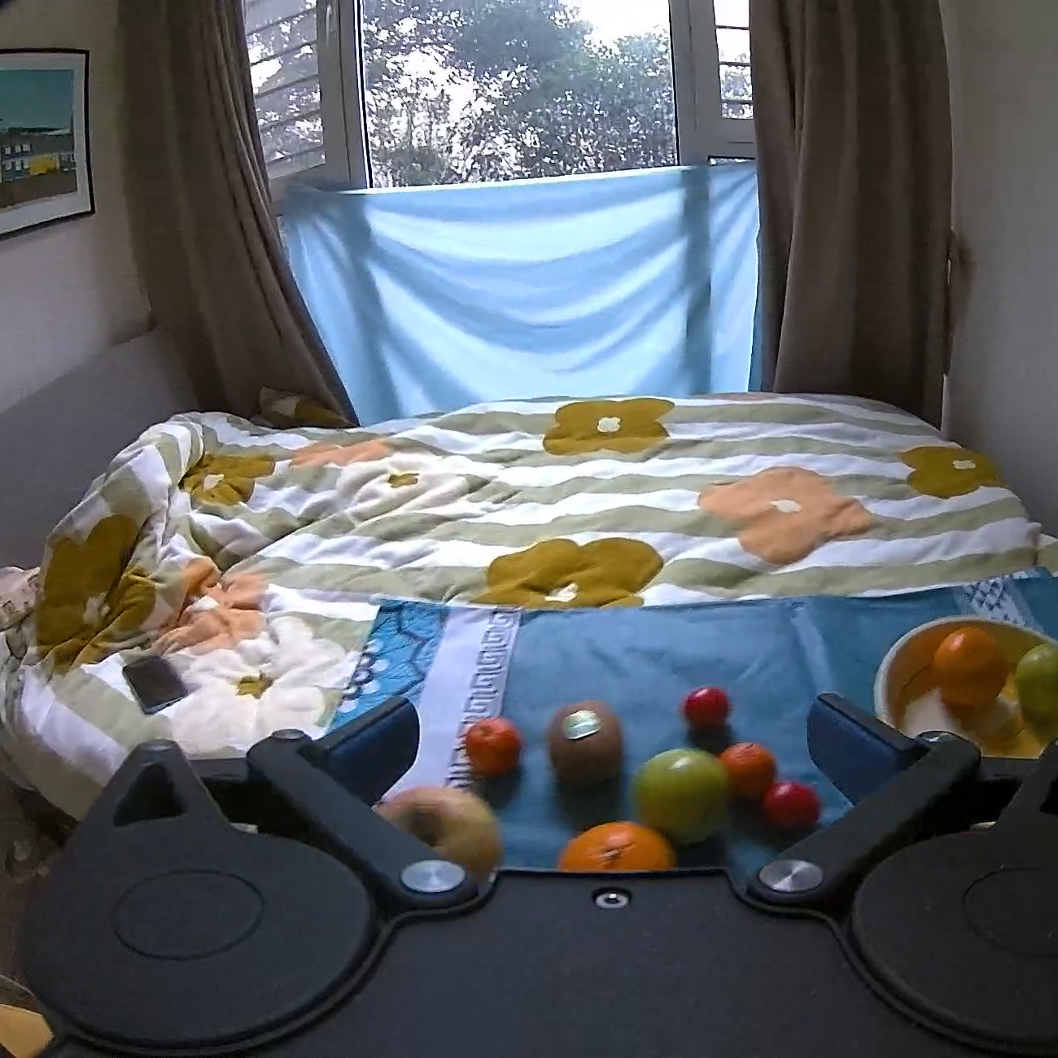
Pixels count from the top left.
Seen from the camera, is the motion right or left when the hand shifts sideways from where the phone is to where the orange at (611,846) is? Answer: right
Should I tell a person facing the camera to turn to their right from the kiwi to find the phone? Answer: yes
